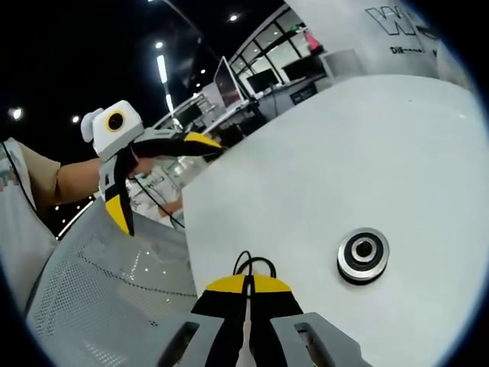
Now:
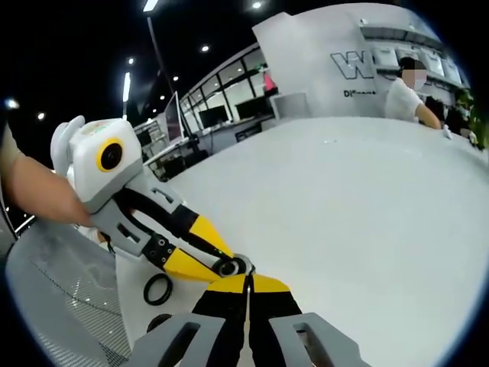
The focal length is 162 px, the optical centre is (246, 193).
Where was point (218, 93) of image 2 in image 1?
[261, 58]
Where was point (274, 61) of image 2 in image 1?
[310, 19]
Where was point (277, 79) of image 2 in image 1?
[319, 37]
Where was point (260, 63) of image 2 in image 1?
[295, 23]
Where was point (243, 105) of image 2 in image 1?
[290, 66]
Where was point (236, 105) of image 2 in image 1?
[283, 68]
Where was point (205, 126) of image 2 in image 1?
[256, 91]
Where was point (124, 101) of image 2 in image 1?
[164, 82]
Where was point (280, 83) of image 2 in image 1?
[323, 42]
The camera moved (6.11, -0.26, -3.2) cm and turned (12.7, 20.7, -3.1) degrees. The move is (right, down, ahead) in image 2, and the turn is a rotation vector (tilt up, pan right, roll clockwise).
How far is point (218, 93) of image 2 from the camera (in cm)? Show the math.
Same point in image 1: (261, 58)
Lens distortion: too large to triangulate
Depth by eye ≈ 354.9 cm
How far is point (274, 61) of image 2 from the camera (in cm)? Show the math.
Same point in image 1: (310, 19)
Lens distortion: too large to triangulate
Depth by eye ≈ 194.5 cm
